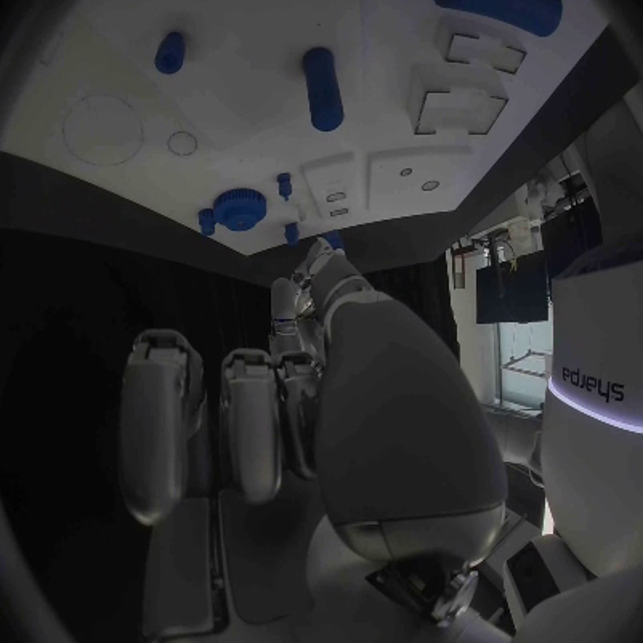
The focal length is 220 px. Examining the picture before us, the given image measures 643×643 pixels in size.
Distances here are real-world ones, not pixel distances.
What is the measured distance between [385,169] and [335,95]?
132 millimetres

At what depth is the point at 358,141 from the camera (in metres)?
0.165

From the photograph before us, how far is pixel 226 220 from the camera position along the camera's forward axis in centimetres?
21.3

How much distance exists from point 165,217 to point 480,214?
49.7 centimetres

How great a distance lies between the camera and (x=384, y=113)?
0.135 metres

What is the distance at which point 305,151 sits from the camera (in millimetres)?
169

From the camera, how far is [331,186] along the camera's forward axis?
8.59 inches

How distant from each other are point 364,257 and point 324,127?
0.459m

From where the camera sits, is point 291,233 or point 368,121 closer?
point 368,121

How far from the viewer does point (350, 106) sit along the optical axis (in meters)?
0.128

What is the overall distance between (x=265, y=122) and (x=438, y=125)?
4.94 inches

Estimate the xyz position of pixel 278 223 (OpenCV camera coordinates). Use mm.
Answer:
(-60, -110, 286)

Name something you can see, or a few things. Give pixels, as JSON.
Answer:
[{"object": "white casing", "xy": [461, 106]}]

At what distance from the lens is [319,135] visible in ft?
0.503

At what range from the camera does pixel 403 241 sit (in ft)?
1.473

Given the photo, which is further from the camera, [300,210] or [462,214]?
[462,214]

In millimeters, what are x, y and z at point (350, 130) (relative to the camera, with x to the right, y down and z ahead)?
(23, -127, 152)

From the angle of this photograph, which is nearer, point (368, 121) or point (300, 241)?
point (368, 121)
